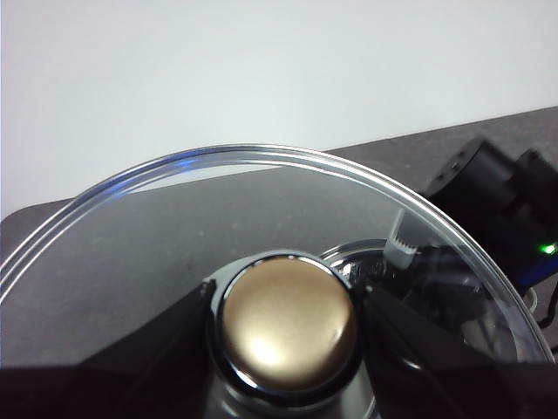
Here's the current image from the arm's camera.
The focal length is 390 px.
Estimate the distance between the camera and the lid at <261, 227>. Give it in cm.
71.9 cm from the camera.
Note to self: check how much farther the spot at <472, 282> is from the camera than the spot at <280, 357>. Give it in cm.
About 10.6 cm further away.
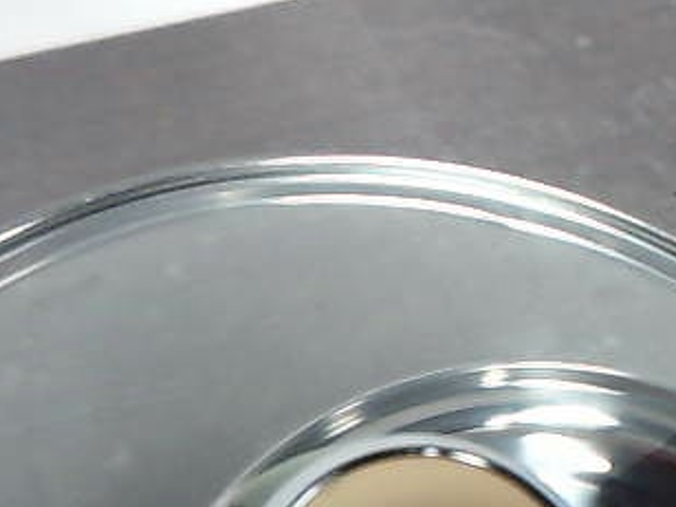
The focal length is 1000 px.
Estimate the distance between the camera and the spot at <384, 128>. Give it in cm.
63.1 cm from the camera.
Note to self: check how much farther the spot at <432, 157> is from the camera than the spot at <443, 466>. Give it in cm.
About 50.1 cm further away.
